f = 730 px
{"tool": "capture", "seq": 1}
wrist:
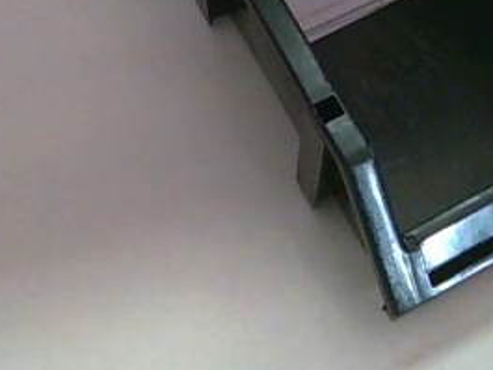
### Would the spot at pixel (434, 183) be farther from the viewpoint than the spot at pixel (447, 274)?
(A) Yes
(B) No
(A)

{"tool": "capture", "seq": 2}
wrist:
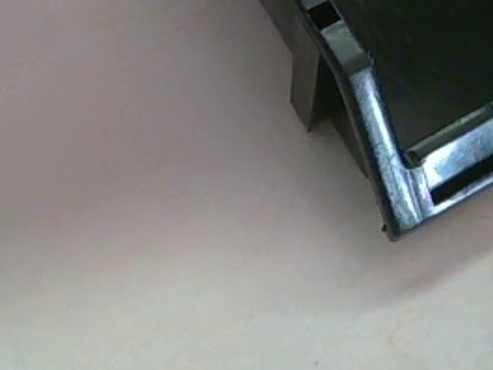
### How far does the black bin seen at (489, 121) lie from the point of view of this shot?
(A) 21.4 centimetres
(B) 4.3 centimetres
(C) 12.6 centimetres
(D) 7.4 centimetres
(A)

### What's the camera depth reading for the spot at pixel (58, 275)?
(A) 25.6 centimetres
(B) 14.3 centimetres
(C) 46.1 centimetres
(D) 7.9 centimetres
(A)

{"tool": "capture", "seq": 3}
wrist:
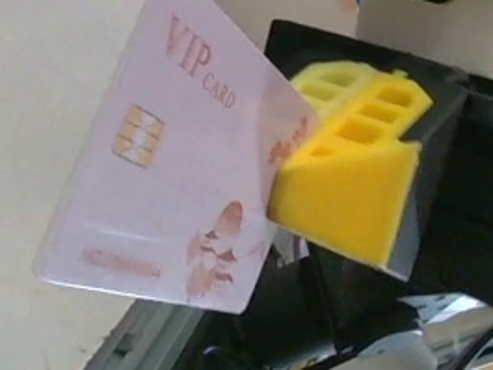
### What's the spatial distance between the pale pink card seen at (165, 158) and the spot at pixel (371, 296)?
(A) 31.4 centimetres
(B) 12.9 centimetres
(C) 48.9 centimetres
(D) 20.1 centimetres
(A)

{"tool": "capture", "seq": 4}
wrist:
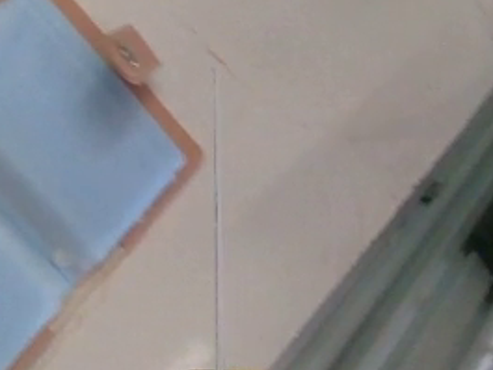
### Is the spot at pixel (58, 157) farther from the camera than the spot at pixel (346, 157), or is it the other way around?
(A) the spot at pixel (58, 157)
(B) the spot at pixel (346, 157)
(B)

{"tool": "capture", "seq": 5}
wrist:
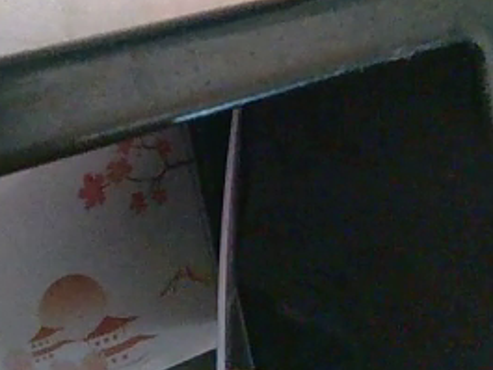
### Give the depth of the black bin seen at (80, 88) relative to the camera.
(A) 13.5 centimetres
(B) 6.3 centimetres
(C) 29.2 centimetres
(B)

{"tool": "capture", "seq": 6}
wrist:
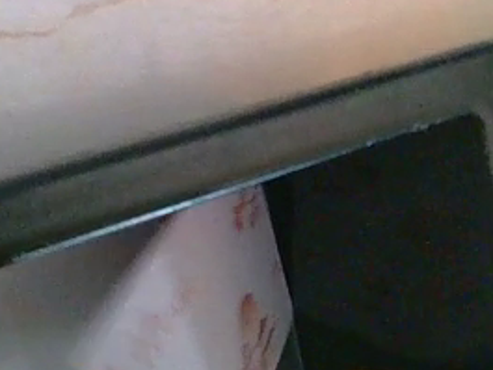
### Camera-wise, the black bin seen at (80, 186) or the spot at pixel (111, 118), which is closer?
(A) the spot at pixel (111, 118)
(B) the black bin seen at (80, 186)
(B)

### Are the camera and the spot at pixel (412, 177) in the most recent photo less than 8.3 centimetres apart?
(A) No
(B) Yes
(A)

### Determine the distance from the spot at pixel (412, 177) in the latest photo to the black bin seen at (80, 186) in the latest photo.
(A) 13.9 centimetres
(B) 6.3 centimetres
(B)

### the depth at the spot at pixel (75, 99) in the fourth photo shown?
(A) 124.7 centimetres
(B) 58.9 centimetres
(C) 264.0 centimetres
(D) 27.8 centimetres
(D)

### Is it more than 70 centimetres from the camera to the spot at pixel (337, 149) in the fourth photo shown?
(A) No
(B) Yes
(A)

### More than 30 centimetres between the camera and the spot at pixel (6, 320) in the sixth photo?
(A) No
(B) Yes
(A)

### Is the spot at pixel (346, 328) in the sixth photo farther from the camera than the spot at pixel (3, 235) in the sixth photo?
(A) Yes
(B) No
(A)

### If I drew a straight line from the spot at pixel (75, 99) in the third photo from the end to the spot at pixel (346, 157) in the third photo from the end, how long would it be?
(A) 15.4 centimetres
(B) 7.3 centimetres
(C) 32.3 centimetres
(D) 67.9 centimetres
(A)

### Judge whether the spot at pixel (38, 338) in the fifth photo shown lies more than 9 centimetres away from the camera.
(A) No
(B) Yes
(B)

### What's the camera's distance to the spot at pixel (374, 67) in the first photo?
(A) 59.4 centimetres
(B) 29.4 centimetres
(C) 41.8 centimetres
(B)

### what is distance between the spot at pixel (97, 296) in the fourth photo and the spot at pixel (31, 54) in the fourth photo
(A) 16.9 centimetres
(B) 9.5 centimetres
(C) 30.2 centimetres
(B)

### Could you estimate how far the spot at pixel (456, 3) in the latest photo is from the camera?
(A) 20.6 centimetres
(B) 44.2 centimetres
(A)

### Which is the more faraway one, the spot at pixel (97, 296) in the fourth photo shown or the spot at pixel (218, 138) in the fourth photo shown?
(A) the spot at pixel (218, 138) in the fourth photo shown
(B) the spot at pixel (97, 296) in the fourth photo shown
(A)

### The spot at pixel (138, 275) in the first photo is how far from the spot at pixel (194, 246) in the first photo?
2.4 centimetres

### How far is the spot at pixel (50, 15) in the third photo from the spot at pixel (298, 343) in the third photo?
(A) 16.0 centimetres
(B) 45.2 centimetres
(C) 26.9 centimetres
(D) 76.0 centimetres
(C)

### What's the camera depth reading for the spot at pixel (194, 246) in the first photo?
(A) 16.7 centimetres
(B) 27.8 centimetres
(B)

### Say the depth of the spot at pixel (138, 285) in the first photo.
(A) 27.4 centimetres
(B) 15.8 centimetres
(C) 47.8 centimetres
(A)

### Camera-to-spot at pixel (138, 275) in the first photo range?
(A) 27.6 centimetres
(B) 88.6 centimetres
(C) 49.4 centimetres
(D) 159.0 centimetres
(A)

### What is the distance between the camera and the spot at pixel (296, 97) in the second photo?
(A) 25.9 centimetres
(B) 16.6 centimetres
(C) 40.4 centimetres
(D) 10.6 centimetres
(A)

